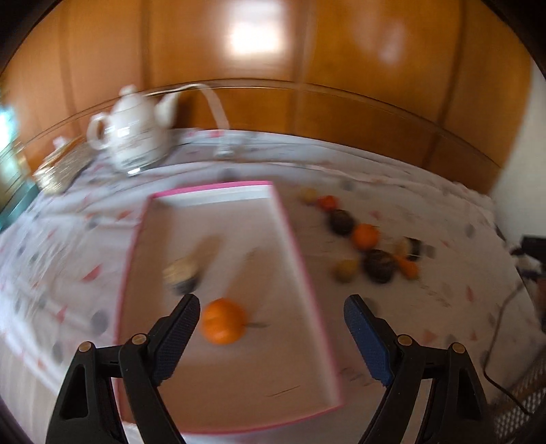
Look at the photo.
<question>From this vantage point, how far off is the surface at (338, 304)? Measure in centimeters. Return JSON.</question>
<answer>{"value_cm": 21.6}</answer>
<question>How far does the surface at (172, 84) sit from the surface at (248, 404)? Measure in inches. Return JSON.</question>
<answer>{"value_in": 23.9}</answer>
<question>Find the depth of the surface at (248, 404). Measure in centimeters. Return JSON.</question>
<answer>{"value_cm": 13.7}</answer>
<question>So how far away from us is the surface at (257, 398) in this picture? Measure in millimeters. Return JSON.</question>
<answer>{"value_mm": 142}</answer>
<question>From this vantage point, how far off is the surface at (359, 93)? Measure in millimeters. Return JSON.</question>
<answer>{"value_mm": 358}</answer>
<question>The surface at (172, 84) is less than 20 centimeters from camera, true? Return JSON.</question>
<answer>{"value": false}</answer>
